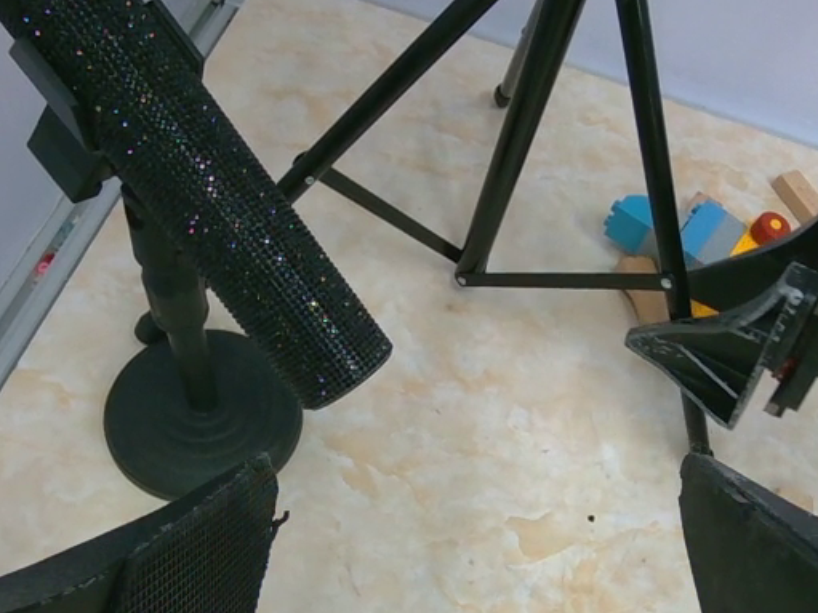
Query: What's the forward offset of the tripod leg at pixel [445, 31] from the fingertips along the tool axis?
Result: 8.9 in
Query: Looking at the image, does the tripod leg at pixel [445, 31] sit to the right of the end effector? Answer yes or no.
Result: no
